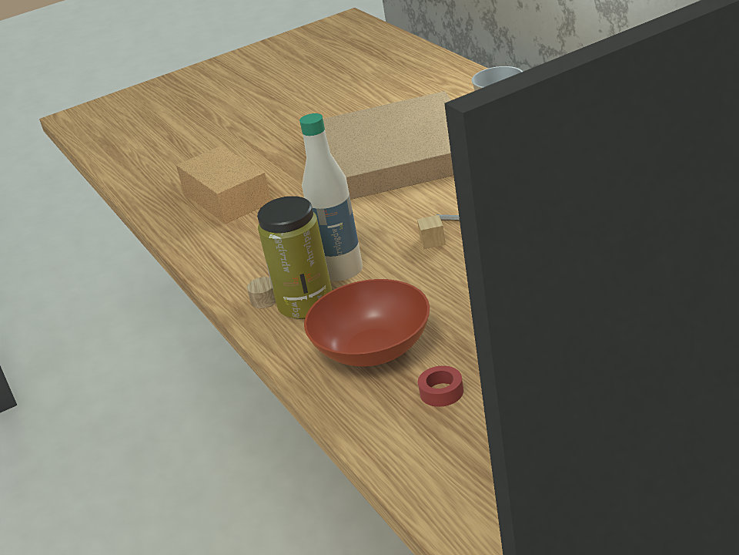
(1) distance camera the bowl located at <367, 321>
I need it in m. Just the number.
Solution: 1.40
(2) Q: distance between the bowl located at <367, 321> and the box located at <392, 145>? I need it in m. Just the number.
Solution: 0.43
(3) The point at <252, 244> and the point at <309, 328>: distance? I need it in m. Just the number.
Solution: 0.31
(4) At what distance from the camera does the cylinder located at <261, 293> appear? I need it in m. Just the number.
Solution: 1.46
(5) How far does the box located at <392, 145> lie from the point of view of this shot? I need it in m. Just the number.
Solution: 1.74
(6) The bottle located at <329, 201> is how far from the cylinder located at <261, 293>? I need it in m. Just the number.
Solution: 0.15
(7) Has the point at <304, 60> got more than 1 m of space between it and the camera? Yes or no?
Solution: yes
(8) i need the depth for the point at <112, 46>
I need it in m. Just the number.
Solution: 4.81
